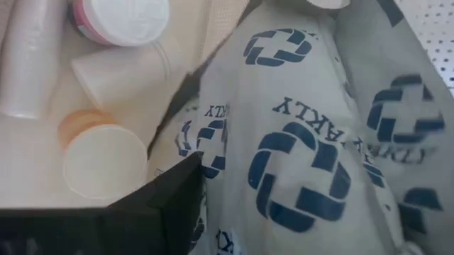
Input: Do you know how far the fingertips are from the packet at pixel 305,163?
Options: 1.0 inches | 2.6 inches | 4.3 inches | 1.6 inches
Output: 1.6 inches
